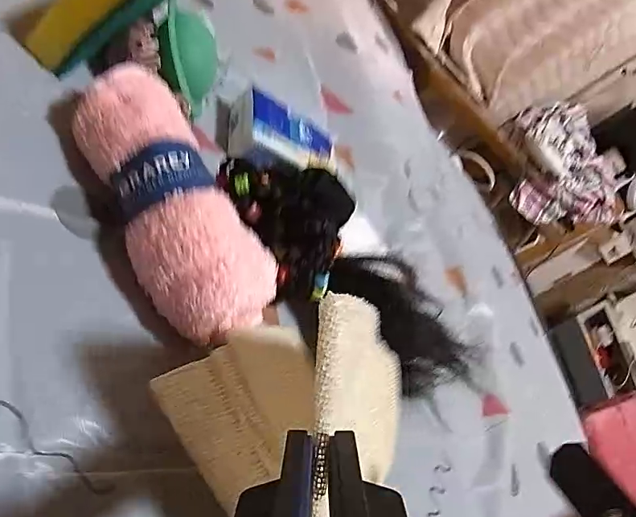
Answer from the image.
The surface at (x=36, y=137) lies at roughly 0.18 m from the camera.
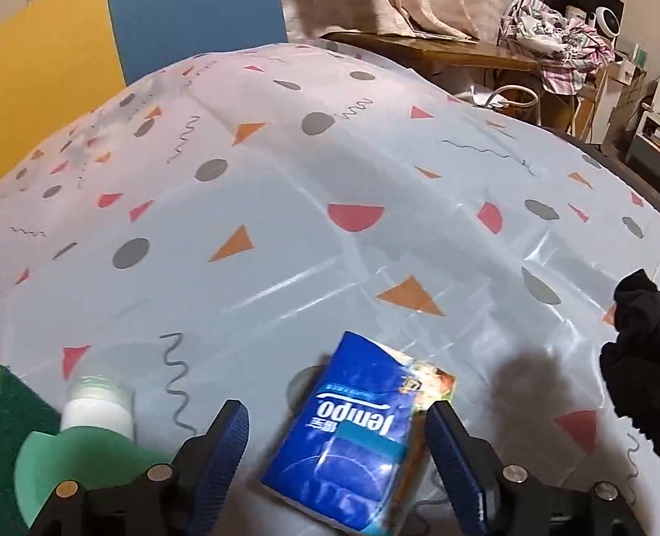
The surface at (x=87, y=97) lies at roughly 0.51 m from the camera.
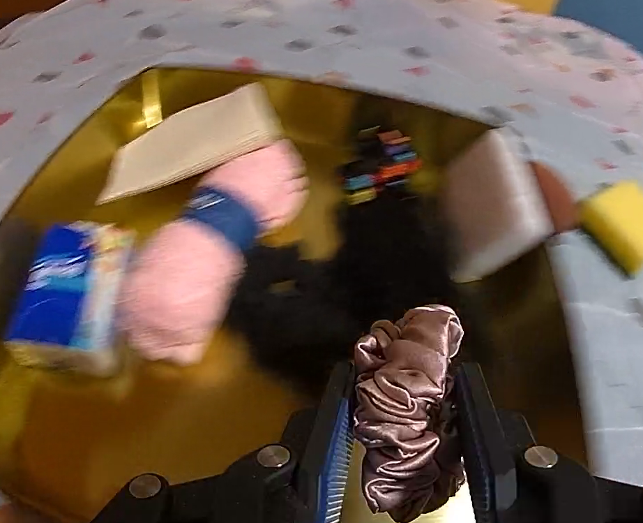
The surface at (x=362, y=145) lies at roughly 0.26 m from the camera.
